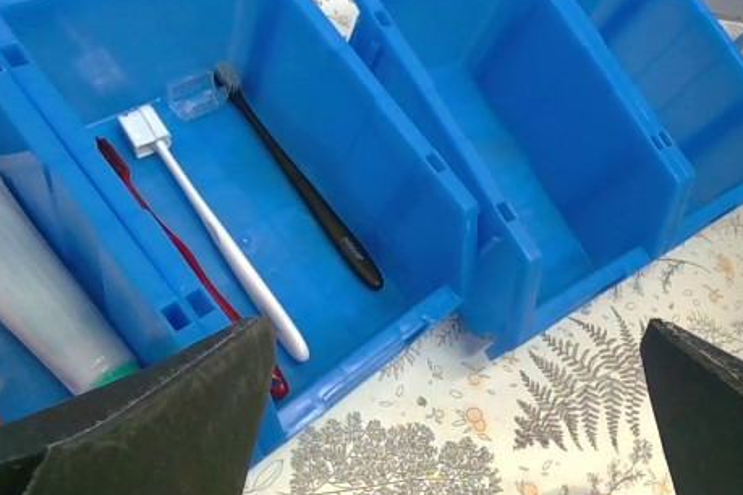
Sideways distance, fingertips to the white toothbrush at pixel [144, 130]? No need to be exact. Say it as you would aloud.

eight inches to the left

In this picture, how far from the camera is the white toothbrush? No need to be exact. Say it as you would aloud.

fifteen inches

